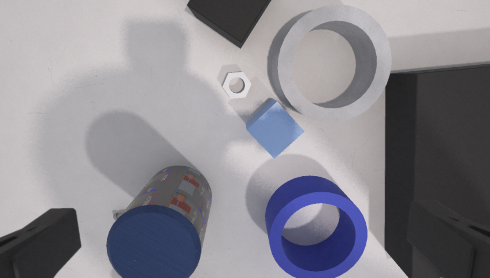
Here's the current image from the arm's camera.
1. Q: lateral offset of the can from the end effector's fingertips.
For the can: 6.1 cm to the left.
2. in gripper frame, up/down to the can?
Looks like 6.5 cm down.
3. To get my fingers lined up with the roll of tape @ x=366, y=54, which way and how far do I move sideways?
11.9 cm to the right to line up with the roll of tape @ x=366, y=54.
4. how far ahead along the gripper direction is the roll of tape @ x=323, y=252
About 20.6 cm.
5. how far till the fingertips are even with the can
I'd say 11.5 cm.
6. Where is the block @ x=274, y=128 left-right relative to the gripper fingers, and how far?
Looks like 3.1 cm to the right.
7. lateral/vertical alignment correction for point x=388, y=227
Move the gripper 16.9 cm to the right and 12.3 cm down.
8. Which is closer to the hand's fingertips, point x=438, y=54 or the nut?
I'd say the nut.
